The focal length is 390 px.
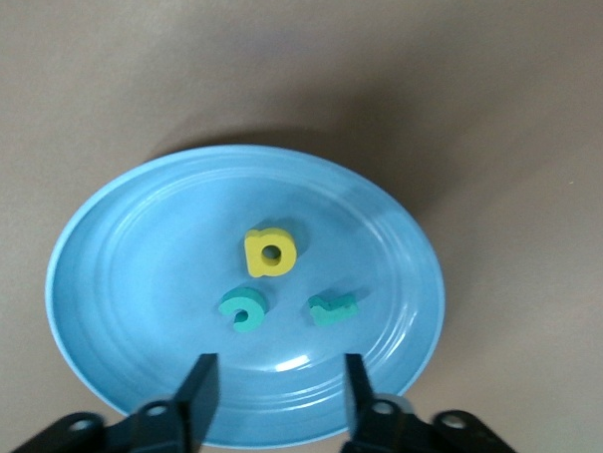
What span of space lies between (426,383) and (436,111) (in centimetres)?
18.3

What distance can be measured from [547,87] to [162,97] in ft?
0.559

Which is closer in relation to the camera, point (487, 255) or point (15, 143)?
point (15, 143)

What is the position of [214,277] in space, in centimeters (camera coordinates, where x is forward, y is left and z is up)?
(20.2, 4.5, -2.7)

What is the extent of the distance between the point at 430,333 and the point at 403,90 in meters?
0.125

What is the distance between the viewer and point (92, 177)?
0.180m

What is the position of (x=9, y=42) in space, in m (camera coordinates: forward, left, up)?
(0.153, 0.115, 0.073)

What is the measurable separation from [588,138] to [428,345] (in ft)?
0.428

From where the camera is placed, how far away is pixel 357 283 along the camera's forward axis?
0.208 metres

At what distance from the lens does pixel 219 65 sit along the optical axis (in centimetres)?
16.0

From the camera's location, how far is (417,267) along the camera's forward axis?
0.629ft

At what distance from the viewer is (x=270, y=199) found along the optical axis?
0.595 feet

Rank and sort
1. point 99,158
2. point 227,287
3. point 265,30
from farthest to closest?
point 227,287 > point 99,158 > point 265,30

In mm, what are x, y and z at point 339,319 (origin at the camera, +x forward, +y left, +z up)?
(219, -22, -53)

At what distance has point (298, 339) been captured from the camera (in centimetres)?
22.5

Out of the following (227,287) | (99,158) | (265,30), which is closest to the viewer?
(265,30)

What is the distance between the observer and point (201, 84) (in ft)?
0.536

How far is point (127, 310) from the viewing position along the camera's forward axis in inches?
8.08

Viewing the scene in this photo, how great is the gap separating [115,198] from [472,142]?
0.540ft

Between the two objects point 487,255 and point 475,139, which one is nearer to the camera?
point 475,139

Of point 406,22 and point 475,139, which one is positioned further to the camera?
point 475,139

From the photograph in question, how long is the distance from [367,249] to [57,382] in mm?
211

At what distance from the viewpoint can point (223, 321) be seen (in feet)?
0.709
